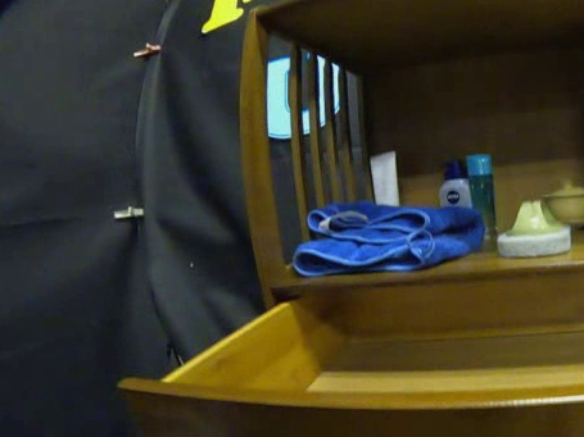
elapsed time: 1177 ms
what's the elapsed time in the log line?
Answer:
The elapsed time is 1177 ms.
What's the distance to the folded blue towel near <386, 236> from the camera position?
Answer:
It's roughly 43.3cm from the lens.
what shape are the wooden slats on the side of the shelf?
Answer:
Long, thin vertical strips
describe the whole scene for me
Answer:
A wooden shelf unit stands beside a black fabric backdrop held with clips. A blue cloth, some bottles and a few small items sit on the shelf. Below it, a wooden drawer is pulled open.
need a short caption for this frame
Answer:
Wooden cabinet with toiletries and an open drawer
How much more distant from the viewpoint is the surface at <371, 172> than the surface at <389, 353>?
Answer:
I'd say 22.9cm.
